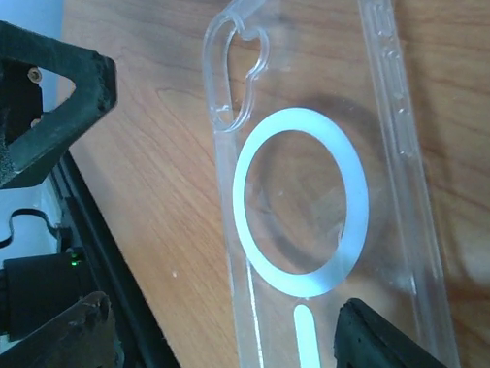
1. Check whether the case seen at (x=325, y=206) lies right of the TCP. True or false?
True
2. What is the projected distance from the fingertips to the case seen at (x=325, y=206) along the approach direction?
30 mm
